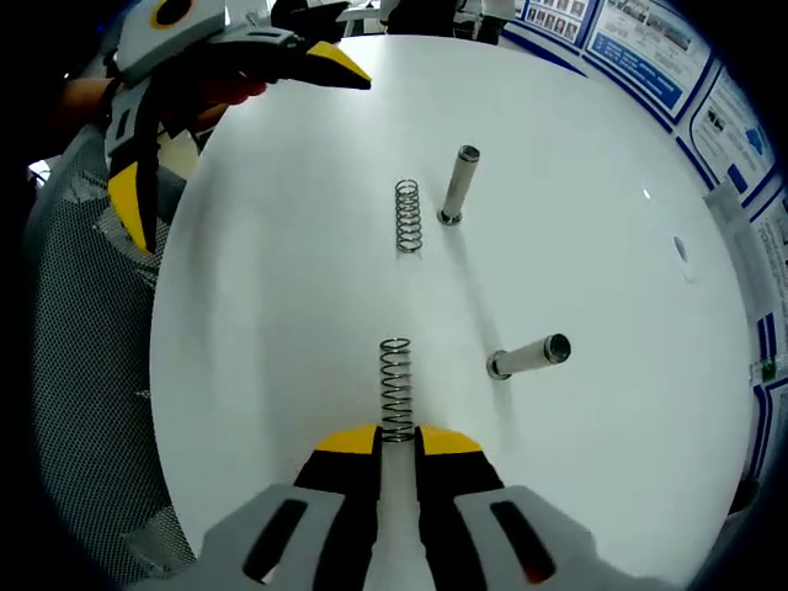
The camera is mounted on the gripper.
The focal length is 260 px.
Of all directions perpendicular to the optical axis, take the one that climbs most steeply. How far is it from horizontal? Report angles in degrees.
21
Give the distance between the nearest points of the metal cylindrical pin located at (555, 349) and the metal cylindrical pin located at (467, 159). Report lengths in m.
0.09
